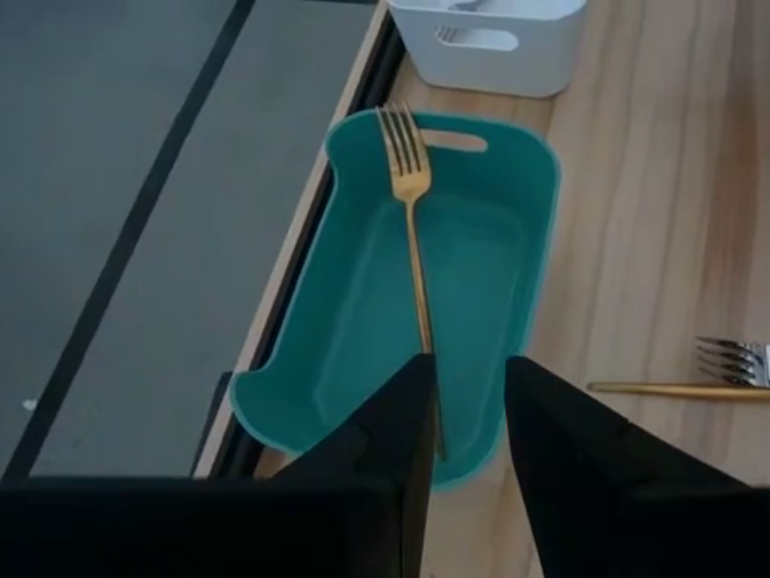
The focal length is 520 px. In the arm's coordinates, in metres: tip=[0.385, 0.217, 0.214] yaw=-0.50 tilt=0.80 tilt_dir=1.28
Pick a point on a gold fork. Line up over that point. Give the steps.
Gold fork: pixel (401, 135)
Where the gripper would land: (531, 476)
Error right in the image ~ -0.056 m
Error up in the image ~ 0.187 m
Image right, in the arm's axes = (cos(yaw), sin(yaw)) = (cos(-0.50), sin(-0.50)) = (0.878, -0.479)
Image up, in the arm's axes = (-sin(yaw), cos(yaw)) = (0.479, 0.878)
Move = error right * image right + error up * image up = -0.056 * (0.878, -0.479) + 0.187 * (0.479, 0.878) = (0.040, 0.191) m
New position = tip + move = (0.385, 0.217) + (0.040, 0.191) = (0.425, 0.408) m
Length of the move = sqrt(0.040**2 + 0.191**2) = 0.195 m
Already lined up (within 0.02 m)? 0.195 >= 0.02, so no
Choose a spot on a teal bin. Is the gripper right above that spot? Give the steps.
Teal bin: pixel (348, 337)
Where the gripper would land: (531, 476)
Error right in the image ~ -0.114 m
Error up in the image ~ 0.089 m
Image right, in the arm's axes = (cos(yaw), sin(yaw)) = (cos(-0.50), sin(-0.50)) = (0.878, -0.479)
Image up, in the arm's axes = (-sin(yaw), cos(yaw)) = (0.479, 0.878)
Move = error right * image right + error up * image up = -0.114 * (0.878, -0.479) + 0.089 * (0.479, 0.878) = (-0.057, 0.133) m
New position = tip + move = (0.385, 0.217) + (-0.057, 0.133) = (0.328, 0.350) m
Length of the move = sqrt((-0.057)**2 + 0.133**2) = 0.145 m
Lined up (within 0.02 m)? 0.145 >= 0.02, so no
